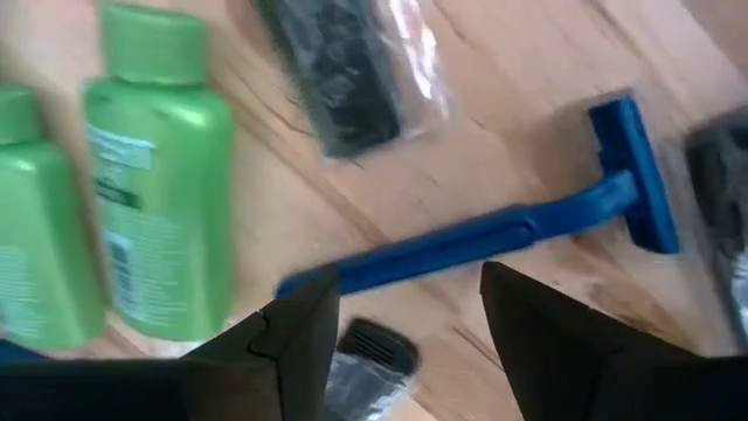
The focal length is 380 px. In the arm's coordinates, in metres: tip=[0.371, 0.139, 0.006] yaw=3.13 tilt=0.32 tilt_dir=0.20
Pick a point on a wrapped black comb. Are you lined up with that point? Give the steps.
Wrapped black comb: at (339, 70)
Where the gripper would land: (417, 276)
Offset right in the picture ≈ -0.023 m
Offset up in the picture ≈ 0.055 m
Picture right, in the arm's axes = (cos(yaw), sin(yaw)) = (cos(3.13), sin(3.13)) = (-1.000, 0.012)
Picture up, in the arm's axes = (-sin(yaw), cos(yaw)) = (-0.012, -1.000)
Move = offset right × picture right + offset up × picture up = -0.023 × (-1.000, 0.012) + 0.055 × (-0.012, -1.000) = (0.022, -0.055) m
New position = tip + move = (0.371, 0.139) + (0.022, -0.055) = (0.393, 0.084) m
Length of the move = √(0.022² + (-0.055)²) = 0.059 m
Lined up (within 0.02 m)? 0.059 ≥ 0.02, so no
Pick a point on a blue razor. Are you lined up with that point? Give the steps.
Blue razor: at (491, 234)
Where the gripper would land: (417, 276)
Offset right in the picture ≈ 0.019 m
Offset up in the picture ≈ 0.016 m
Picture right, in the arm's axes = (cos(yaw), sin(yaw)) = (cos(3.13), sin(3.13)) = (-1.000, 0.012)
Picture up, in the arm's axes = (-sin(yaw), cos(yaw)) = (-0.012, -1.000)
Move = offset right × picture right + offset up × picture up = 0.019 × (-1.000, 0.012) + 0.016 × (-0.012, -1.000) = (-0.019, -0.016) m
New position = tip + move = (0.371, 0.139) + (-0.019, -0.016) = (0.352, 0.123) m
Length of the move = √((-0.019)² + (-0.016)²) = 0.025 m
Lined up (within 0.02 m)? 0.025 ≥ 0.02, so no
